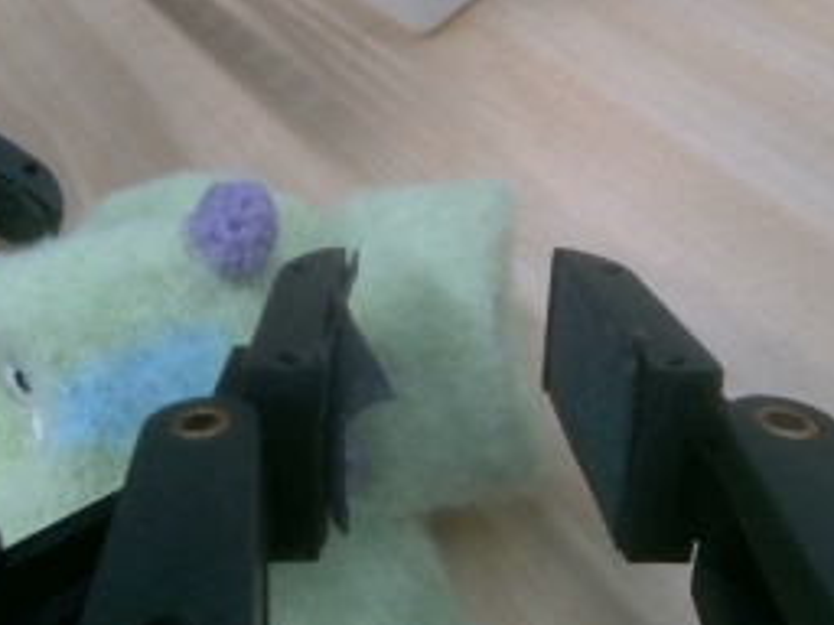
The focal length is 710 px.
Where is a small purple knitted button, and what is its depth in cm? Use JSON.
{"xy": [232, 222], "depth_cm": 9.5}
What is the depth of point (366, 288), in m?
0.094
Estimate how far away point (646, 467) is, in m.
0.071
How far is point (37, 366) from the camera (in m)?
0.092
